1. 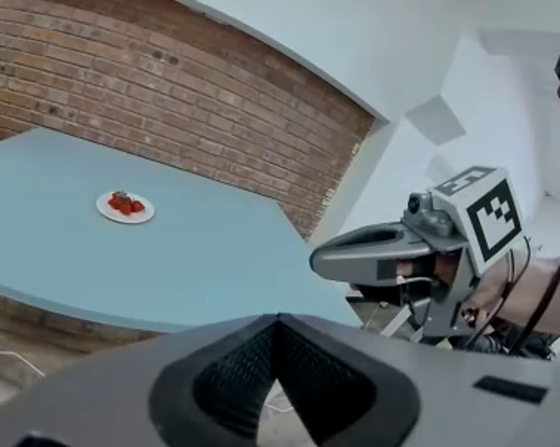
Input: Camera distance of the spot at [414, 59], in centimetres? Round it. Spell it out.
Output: Ninety centimetres.
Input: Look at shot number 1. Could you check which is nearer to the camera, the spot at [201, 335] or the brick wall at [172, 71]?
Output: The spot at [201, 335].
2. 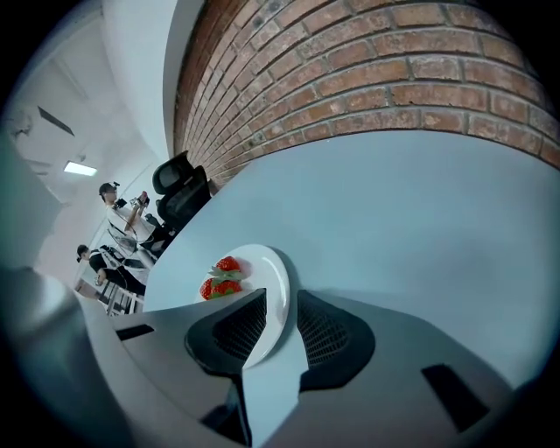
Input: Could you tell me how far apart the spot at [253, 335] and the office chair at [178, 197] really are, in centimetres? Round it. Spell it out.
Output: Eighty-five centimetres.
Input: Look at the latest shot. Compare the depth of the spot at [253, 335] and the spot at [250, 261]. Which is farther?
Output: The spot at [250, 261].
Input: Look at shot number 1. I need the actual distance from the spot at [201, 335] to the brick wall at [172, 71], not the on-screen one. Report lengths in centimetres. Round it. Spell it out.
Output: One hundred centimetres.
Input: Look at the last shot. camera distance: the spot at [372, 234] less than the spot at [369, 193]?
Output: Yes.
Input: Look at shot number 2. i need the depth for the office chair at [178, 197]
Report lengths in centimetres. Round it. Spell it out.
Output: Sixty-six centimetres.
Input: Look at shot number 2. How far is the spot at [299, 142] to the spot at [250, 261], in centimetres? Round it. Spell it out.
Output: Forty-six centimetres.
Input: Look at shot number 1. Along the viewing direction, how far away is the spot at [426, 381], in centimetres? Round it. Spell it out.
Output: Five centimetres.
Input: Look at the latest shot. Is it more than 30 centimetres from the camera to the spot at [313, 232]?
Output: No.
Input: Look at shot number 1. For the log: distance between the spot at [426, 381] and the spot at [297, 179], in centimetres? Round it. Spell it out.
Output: One hundred seventeen centimetres.
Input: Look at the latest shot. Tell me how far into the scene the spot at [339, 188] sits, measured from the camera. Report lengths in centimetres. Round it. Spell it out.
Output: Nineteen centimetres.
